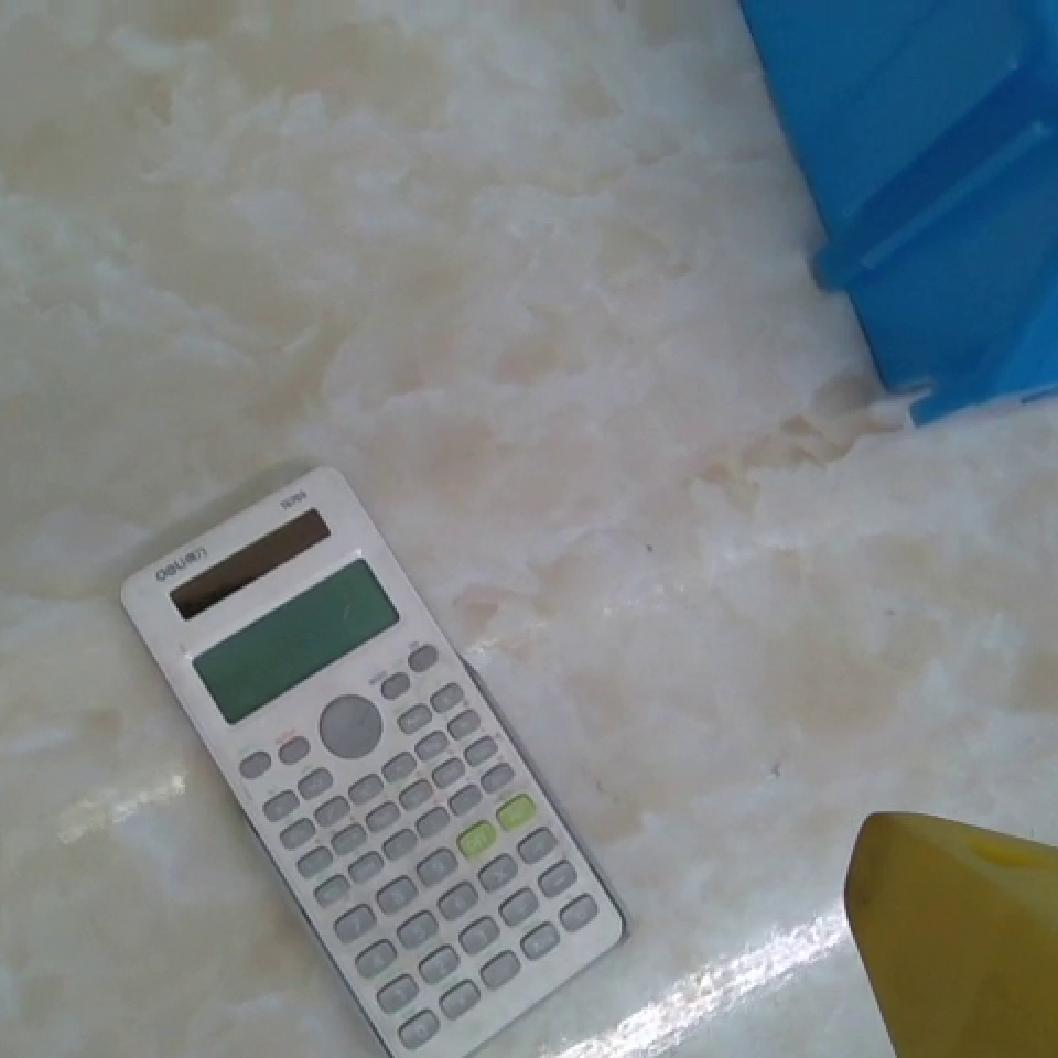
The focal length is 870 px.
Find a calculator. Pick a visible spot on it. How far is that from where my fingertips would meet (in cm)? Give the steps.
Where the fingertips would meet: pixel (420, 852), depth ≈ 9.4 cm
Calculator: pixel (430, 860), depth ≈ 25.1 cm
Forward = object depth - fingertip depth = 25.1 - 9.4 = 15.7 cm
Right of the fingertips ≈ 0.4 cm
Down from the fingertips ≈ 6.0 cm
Total distance = √(forward² + right² + down²) = √(15.7² + 0.4² + 6.0²) = 16.8 cm
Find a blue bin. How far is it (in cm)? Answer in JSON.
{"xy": [959, 131], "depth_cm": 24.0}
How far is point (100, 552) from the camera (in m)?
0.271
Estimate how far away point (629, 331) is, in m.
0.305
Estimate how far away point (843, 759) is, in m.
0.286
